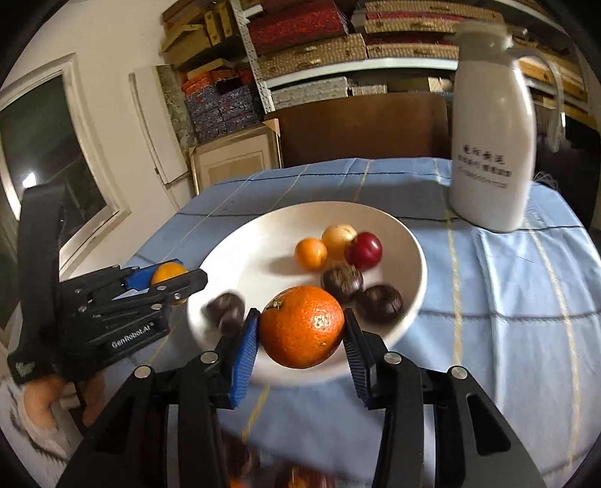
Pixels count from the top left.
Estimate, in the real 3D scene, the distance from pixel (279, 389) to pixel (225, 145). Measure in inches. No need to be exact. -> 52 in or so.
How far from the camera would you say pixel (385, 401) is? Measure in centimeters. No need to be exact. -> I'd estimate 6 cm.
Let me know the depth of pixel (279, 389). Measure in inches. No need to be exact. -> Approximately 7 in.
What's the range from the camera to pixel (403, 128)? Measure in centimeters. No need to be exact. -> Its depth is about 85 cm.
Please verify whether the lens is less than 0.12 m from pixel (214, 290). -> nope
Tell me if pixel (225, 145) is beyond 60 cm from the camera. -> yep
